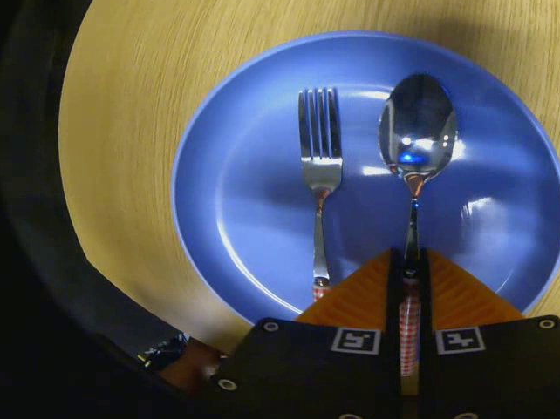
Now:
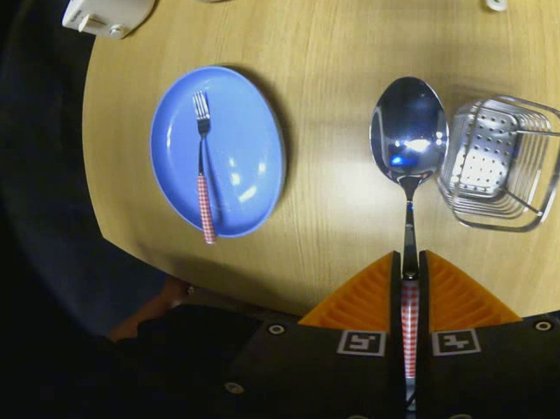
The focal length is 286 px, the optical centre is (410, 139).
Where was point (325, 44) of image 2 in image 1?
out of view
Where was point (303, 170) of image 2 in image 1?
hidden
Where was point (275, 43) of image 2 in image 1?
[516, 26]
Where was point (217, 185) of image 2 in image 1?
hidden
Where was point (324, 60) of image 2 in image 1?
out of view
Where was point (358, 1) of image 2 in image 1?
out of view
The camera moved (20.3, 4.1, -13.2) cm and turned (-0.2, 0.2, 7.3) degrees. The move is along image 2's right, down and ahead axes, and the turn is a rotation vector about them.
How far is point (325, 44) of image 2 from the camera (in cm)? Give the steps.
In image 1: out of view, so can't triangulate
Depth ~ 27.9 cm
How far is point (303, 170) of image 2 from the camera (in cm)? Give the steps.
In image 1: hidden, so can't triangulate
Depth ~ 28.8 cm
